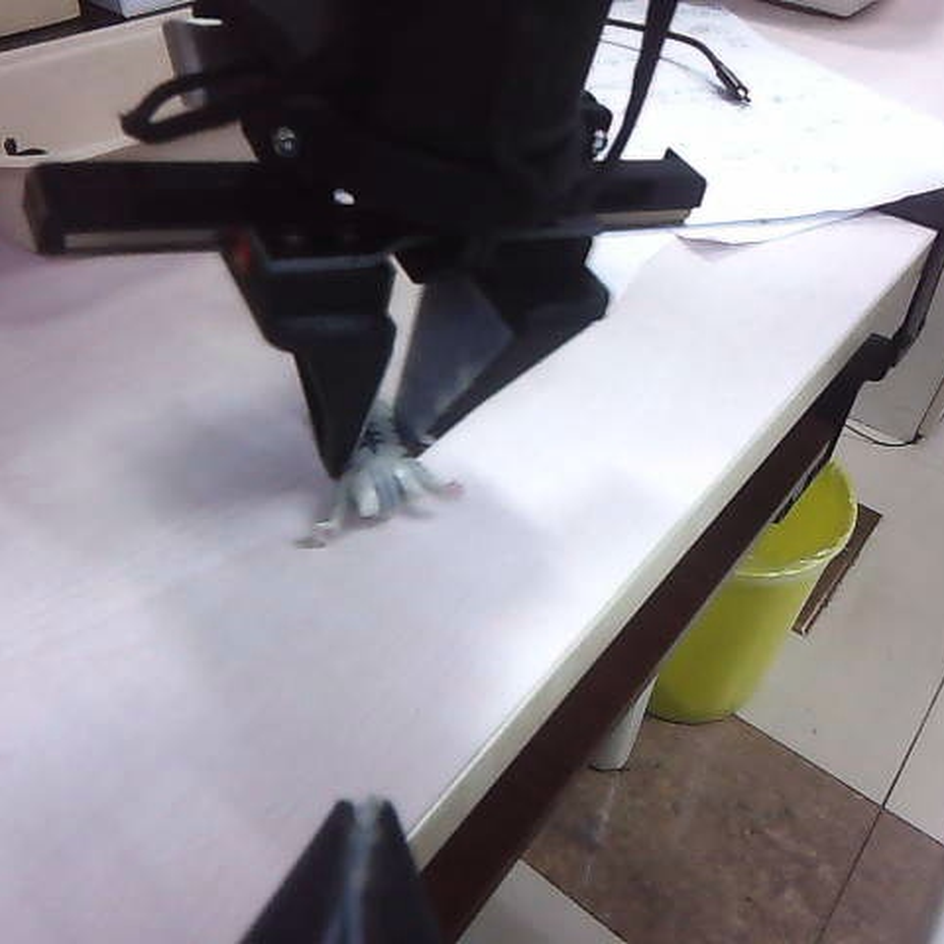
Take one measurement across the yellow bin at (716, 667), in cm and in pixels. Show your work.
Actual size ≈ 33.6 cm
Edge pixels: (675, 721), (850, 483)
Apparent size = √((850 - 675)² + (721 - 483)²) = 295 px
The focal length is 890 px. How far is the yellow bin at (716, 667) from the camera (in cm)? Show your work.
Depth = focal length · actual size / apparent size = 890 · 33.6 / 295 = 101.4 cm
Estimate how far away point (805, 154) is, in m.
0.45
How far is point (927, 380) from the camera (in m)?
1.38
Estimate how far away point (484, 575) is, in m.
0.24
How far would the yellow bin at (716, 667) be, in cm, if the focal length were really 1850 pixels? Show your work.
Depth = focal length · actual size / apparent size = 1850 · 33.6 / 295 = 210.7 cm
